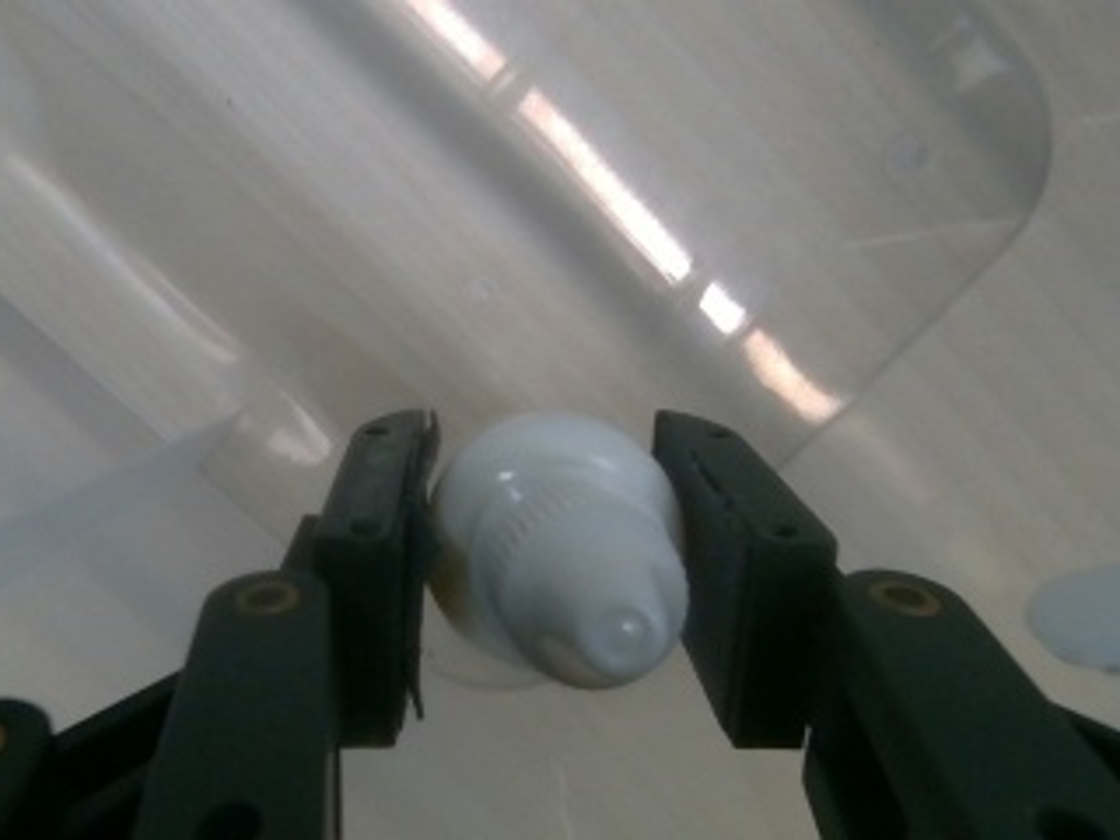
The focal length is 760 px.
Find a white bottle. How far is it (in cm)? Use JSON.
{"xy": [558, 544], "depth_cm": 7.6}
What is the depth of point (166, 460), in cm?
16.6
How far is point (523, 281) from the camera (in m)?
0.159
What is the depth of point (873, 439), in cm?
16.5
